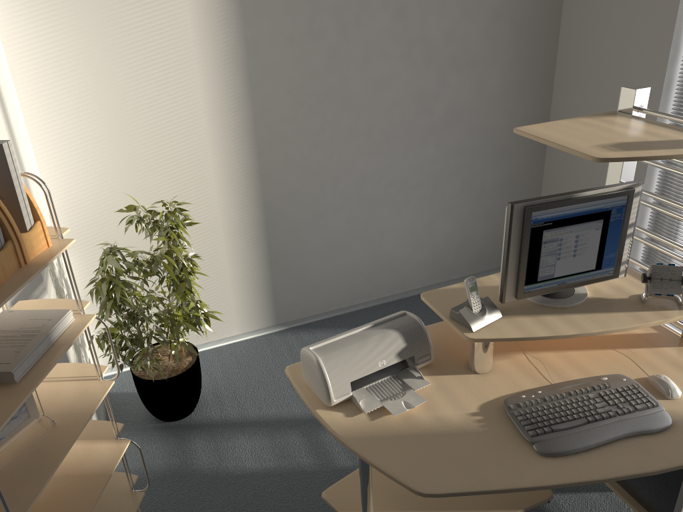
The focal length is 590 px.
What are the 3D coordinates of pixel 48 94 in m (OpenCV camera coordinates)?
(-1.33, -0.73, 2.68)

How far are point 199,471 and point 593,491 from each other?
1706 millimetres

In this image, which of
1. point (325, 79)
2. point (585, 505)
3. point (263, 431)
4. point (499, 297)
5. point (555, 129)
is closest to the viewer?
point (555, 129)

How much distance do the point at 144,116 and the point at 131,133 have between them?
104 millimetres

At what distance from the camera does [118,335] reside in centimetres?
257

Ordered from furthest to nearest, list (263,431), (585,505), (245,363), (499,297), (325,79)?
(245,363), (325,79), (263,431), (585,505), (499,297)

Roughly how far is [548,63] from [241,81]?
1.93 meters

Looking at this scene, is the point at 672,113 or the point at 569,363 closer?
the point at 569,363

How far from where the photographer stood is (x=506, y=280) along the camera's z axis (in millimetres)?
2032

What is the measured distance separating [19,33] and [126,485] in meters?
1.93

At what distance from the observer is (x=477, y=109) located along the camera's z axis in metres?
3.59

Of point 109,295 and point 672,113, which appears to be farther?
point 672,113

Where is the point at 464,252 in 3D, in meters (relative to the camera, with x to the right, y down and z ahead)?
(0.83, -0.02, 4.01)

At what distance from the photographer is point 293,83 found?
3091 millimetres

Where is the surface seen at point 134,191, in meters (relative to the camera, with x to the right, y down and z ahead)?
(-1.05, -0.33, 3.00)

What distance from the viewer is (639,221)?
3.36 meters

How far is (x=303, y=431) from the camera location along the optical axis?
9.41ft

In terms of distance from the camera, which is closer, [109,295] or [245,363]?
[109,295]

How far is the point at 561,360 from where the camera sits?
6.88ft

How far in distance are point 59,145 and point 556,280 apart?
2279 mm

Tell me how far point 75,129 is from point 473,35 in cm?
219

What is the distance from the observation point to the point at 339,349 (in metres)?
1.96

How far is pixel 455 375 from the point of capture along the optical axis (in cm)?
205
